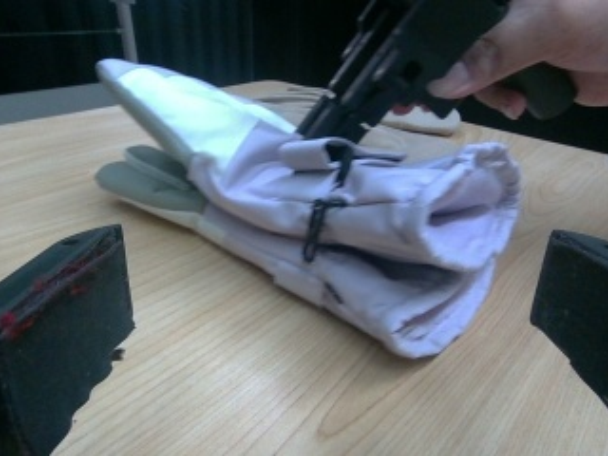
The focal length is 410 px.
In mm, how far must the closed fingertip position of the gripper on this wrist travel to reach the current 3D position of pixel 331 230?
70

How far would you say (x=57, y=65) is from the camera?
96.8cm

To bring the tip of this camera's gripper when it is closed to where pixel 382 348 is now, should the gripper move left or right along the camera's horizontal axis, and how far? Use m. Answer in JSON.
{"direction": "right", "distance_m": 0.028}

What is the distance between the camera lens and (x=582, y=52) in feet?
0.609

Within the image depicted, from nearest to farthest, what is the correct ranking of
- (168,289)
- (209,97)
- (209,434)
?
1. (209,434)
2. (168,289)
3. (209,97)

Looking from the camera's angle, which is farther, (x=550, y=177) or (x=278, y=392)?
(x=550, y=177)

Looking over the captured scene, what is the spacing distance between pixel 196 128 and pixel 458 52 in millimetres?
143

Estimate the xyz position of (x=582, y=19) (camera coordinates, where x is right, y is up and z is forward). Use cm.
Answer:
(11.7, 8.8, 17.6)

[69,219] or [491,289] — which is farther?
[69,219]

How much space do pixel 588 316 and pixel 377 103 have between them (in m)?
0.134

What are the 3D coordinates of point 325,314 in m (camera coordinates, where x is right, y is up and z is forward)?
(0.010, -0.041, 0.196)

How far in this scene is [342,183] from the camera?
19.0 cm

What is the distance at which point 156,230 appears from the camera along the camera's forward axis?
25.5 centimetres

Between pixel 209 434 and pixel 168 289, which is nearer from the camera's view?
pixel 209 434

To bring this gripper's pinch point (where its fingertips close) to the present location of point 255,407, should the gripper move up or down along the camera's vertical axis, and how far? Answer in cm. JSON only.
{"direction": "down", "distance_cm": 5.8}

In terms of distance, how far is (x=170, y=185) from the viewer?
25.9cm

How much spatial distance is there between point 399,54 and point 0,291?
163 mm

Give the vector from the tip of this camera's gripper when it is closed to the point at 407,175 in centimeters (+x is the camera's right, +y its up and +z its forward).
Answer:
(3.6, 2.9, 5.8)

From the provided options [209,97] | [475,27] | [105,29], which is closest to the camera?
[475,27]

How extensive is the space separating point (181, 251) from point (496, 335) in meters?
0.169

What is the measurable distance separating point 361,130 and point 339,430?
13.4 cm

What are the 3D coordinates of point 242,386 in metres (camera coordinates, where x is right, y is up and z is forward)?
(-0.024, -0.061, 0.159)

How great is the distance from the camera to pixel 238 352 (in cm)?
17.4

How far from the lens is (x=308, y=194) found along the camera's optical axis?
0.648ft

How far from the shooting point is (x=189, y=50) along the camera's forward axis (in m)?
1.142

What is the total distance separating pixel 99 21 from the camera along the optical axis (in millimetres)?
985

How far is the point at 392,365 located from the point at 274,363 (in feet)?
0.160
